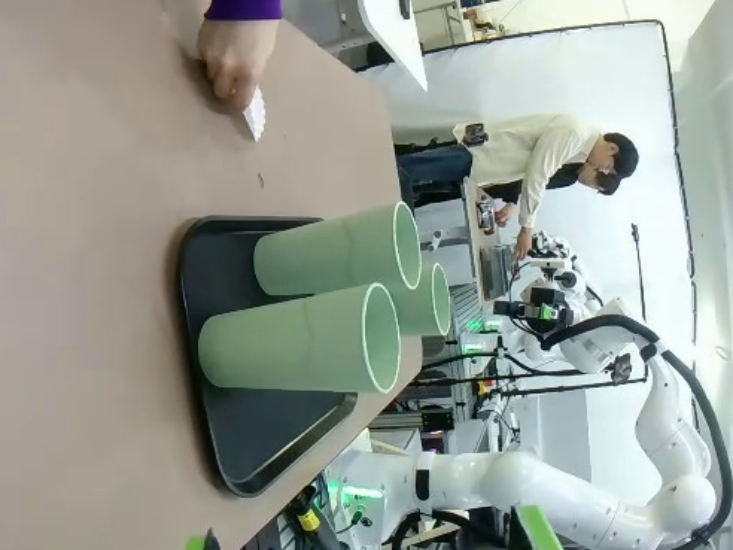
To fit around the cup located at (332,340), the fingers should spread 6.9 centimetres.
Measured along its longest side, the cup located at (332,340) is about 16.4 centimetres.
The distance from the camera to the cup located at (332,340) is 38.1 centimetres.
